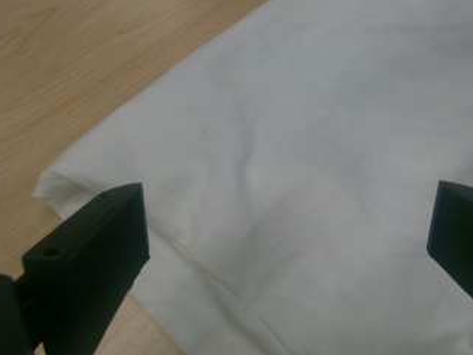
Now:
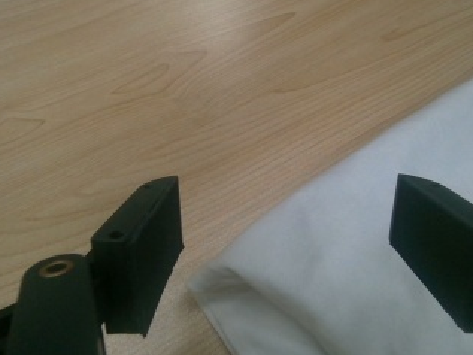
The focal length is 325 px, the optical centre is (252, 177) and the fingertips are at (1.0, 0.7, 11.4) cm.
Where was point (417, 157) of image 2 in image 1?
[225, 62]
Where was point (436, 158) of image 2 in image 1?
[245, 60]
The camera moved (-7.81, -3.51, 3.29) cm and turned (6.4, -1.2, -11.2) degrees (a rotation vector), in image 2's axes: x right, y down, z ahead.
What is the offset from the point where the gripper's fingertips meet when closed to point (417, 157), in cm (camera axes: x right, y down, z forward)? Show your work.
Match in image 1: (225, 62)
Lens distortion: small
With the camera's turn undone = (225, 62) rotated by (-6.4, 1.2, 11.2) degrees = (251, 99)
Shift in x = 251 - 417 = -166 px
Pixels from centre = 251 - 252 = -1 px
Depth = (focal length * move right - pixels from centre * move ahead) / shift = (325 * (-7.81) - (-1) * 3.29) / (-166) = (-2538.25 - (-3.29)) / (-166) = -2534.96 / (-166) = 15.3 cm
Right of the camera = (x - centre x) * depth / focal length = (417 - 252) * 15.3 / 325 = 7.8 cm
Down from the camera = (y - centre y) * depth / focal length = (157 - 177) * 15.3 / 325 = -0.9 cm
From the fingertips = (right, down, depth) - fingertips = (7.8, -0.9, 15.3) - (1.0, 0.7, 11.4) = (6.8, -1.6, 3.9) cm
Is that point where the fingertips would close? no
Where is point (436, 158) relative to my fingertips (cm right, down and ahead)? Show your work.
Match in image 1: (245, 60)
Lens distortion: small
With the camera's turn undone = (245, 60) rotated by (-6.4, 1.2, 11.2) degrees = (271, 101)
Shift in x = 271 - 436 = -165 px
Pixels from centre = 271 - 252 = 19 px
Depth = (focal length * move right - pixels from centre * move ahead) / shift = (325 * (-7.81) - 19 * 3.29) / (-165) = (-2538.25 - 62.51) / (-165) = -2600.76 / (-165) = 15.8 cm
Right of the camera = (x - centre x) * depth / focal length = (436 - 252) * 15.8 / 325 = 8.9 cm
Down from the camera = (y - centre y) * depth / focal length = (158 - 177) * 15.8 / 325 = -0.9 cm
From the fingertips = (right, down, depth) - fingertips = (8.9, -0.9, 15.8) - (1.0, 0.7, 11.4) = (7.9, -1.6, 4.4) cm
Is that point where the fingertips would close? no
